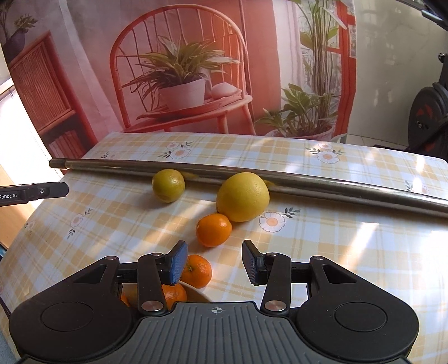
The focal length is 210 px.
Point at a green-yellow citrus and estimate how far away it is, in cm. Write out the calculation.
Location: (168, 185)
Edge pixels: (164, 169), (173, 201)
Size in pixels = sqrt((173 - 164)**2 + (201 - 169)**2) = 33 px
Actual size ~ 4.6 cm
Depth = focal length * actual size / size in pixels = 210 * 4.6 / 33 = 29.3 cm
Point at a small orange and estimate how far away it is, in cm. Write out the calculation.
Location: (213, 230)
Edge pixels: (197, 238), (229, 221)
Size in pixels = sqrt((229 - 197)**2 + (238 - 221)**2) = 36 px
Actual size ~ 3.9 cm
Depth = focal length * actual size / size in pixels = 210 * 3.9 / 36 = 22.8 cm
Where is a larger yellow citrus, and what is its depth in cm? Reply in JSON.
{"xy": [242, 197], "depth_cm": 21.9}
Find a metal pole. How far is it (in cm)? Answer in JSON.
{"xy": [308, 179], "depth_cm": 23.8}
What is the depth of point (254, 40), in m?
0.49
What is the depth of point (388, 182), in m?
0.24
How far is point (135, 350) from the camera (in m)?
0.04
